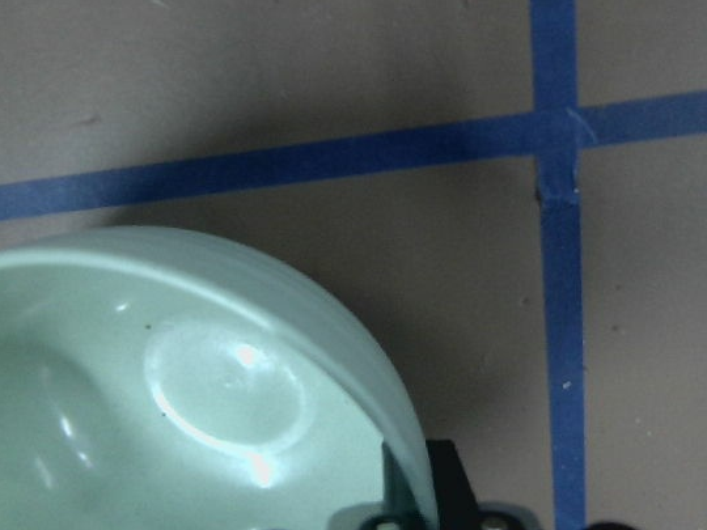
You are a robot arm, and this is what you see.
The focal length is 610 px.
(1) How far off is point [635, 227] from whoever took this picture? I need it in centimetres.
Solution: I'd say 15.2 centimetres.
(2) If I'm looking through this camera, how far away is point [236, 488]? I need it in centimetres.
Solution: Approximately 18.2 centimetres.
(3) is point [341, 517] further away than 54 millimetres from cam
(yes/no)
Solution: yes
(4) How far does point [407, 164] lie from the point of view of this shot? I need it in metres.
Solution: 0.152 metres or so.
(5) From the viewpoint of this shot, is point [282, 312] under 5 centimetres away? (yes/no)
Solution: no
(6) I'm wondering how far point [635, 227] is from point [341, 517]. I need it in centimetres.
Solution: Close to 10.0 centimetres.
